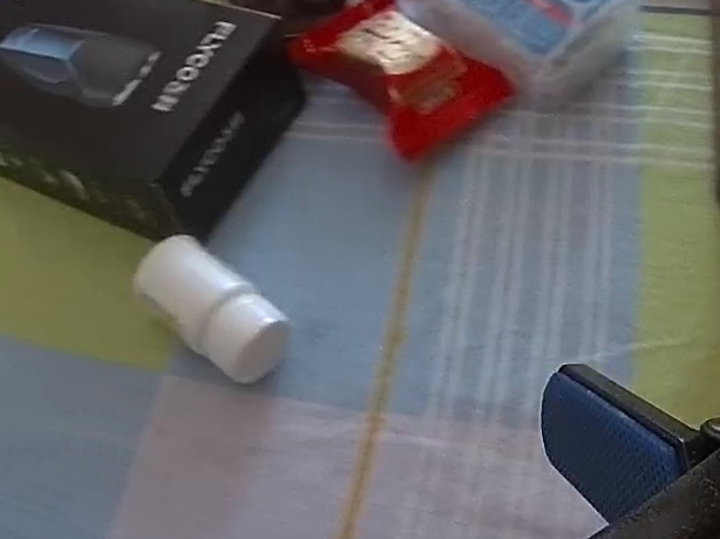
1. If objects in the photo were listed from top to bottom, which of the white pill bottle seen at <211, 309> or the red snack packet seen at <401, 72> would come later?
the white pill bottle
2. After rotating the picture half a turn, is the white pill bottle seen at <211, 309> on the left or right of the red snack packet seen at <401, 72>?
right
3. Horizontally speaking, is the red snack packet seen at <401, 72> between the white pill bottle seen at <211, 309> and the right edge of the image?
yes
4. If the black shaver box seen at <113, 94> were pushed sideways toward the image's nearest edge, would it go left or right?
left
